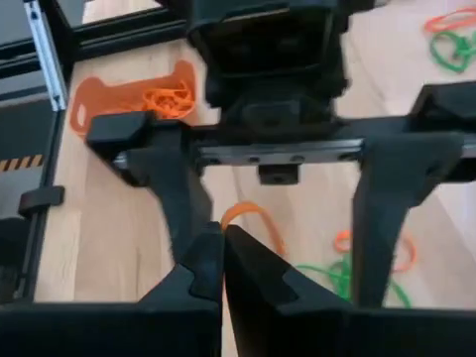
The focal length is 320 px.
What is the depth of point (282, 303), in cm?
5.9
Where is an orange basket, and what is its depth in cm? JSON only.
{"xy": [165, 94], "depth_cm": 41.9}
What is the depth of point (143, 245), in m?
0.341
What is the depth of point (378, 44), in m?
0.436
